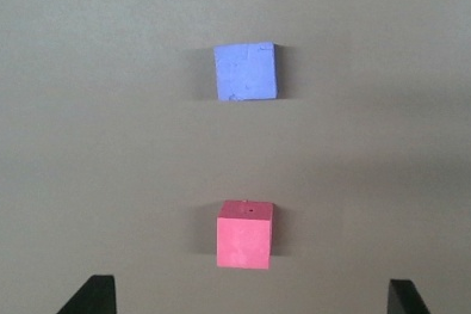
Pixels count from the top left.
I'm curious how wide the red-pink cube at column 245, row 221 is. (Unit: cm)

6.0

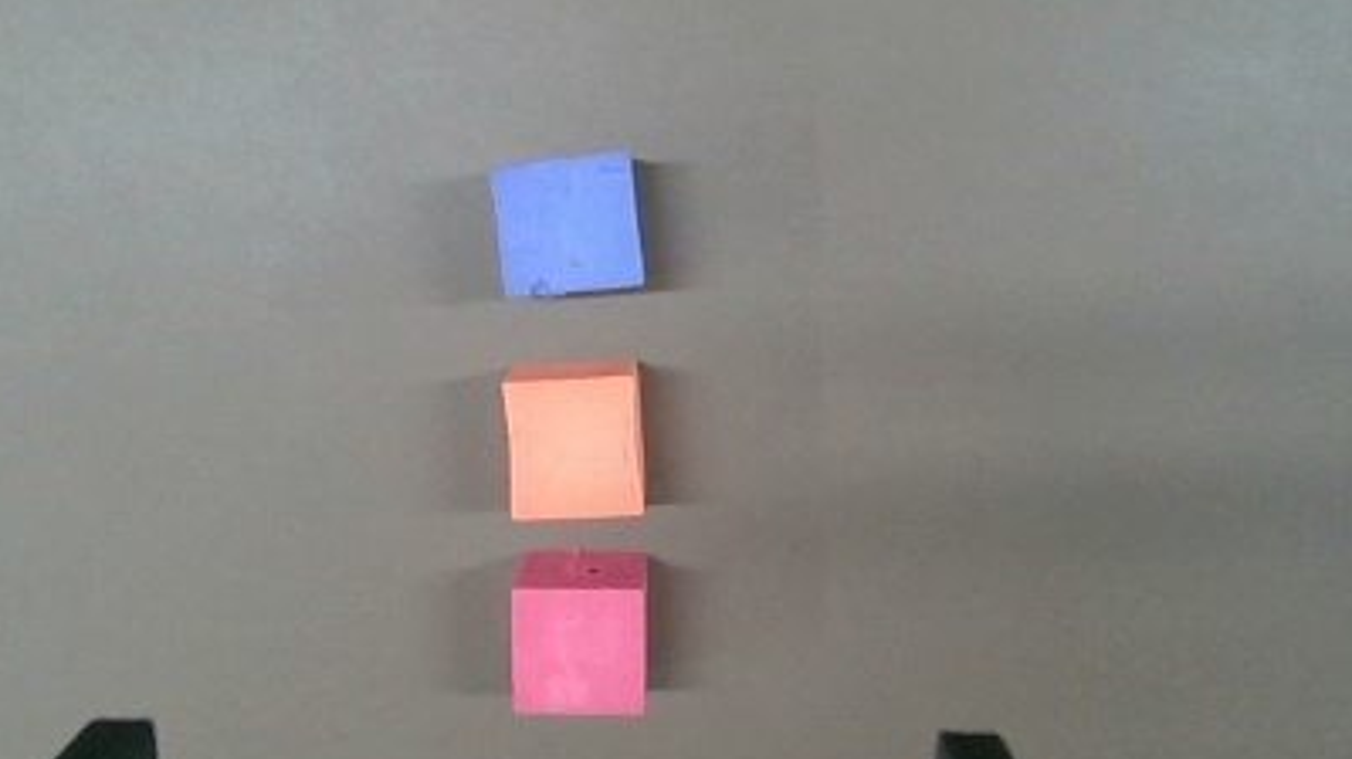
I'm curious how wide the orange block is. (Unit: cm)

5.9

